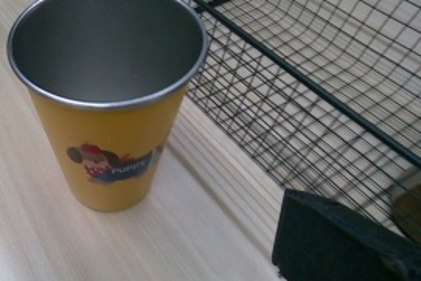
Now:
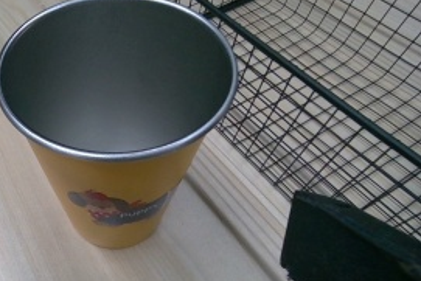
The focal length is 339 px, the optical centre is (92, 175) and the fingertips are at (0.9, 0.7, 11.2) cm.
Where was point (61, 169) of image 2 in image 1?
[61, 123]
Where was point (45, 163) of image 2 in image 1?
[48, 119]
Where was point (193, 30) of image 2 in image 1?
[172, 9]
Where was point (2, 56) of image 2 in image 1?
[14, 28]
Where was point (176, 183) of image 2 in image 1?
[161, 141]
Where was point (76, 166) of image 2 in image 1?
[74, 117]
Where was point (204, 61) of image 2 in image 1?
[182, 35]
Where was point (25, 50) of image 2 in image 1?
[34, 24]
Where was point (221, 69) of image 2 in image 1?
[194, 40]
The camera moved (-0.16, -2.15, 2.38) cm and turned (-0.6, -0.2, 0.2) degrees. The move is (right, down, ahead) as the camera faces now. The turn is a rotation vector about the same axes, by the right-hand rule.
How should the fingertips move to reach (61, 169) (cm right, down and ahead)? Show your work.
Same point in image 1: (61, 123)
Lens distortion: small
Without the rotation = (61, 123) rotated by (0.6, 0.2, -0.2) degrees = (62, 119)
Parallax in y = 119 - 169 = -50 px
Pixels from centre = 119 - 175 = -56 px
Depth = (focal length × move down - pixels from centre × move ahead) / parallax = (339 × (-2.15) - (-56) × 2.38) / (-50) = (-728.85 - (-133.28)) / (-50) = -595.57 / (-50) = 11.9 cm
Right of the camera = (x - centre x) × depth / focal length = (61 - 92) × 11.9 / 339 = -1.1 cm
Down from the camera = (y - centre y) × depth / focal length = (169 - 175) × 11.9 / 339 = -0.2 cm
Offset = (right, down, depth) - fingertips = (-1.1, -0.2, 11.9) - (0.9, 0.7, 11.2) = (-2.0, -0.9, 0.7) cm
Between the fingers? maybe
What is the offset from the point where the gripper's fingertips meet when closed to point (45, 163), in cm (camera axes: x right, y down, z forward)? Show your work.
Same point in image 1: (48, 119)
Lens distortion: small
Without the rotation = (48, 119) rotated by (0.6, 0.2, -0.2) degrees = (49, 116)
Parallax in y = 116 - 163 = -47 px
Pixels from centre = 116 - 175 = -59 px
Depth = (focal length × move down - pixels from centre × move ahead) / parallax = (339 × (-2.15) - (-59) × 2.38) / (-47) = (-728.85 - (-140.42)) / (-47) = -588.43 / (-47) = 12.5 cm
Right of the camera = (x - centre x) × depth / focal length = (45 - 92) × 12.5 / 339 = -1.7 cm
Down from the camera = (y - centre y) × depth / focal length = (163 - 175) × 12.5 / 339 = -0.4 cm
Offset = (right, down, depth) - fingertips = (-1.7, -0.4, 12.5) - (0.9, 0.7, 11.2) = (-2.6, -1.1, 1.3) cm
Between the fingers? no
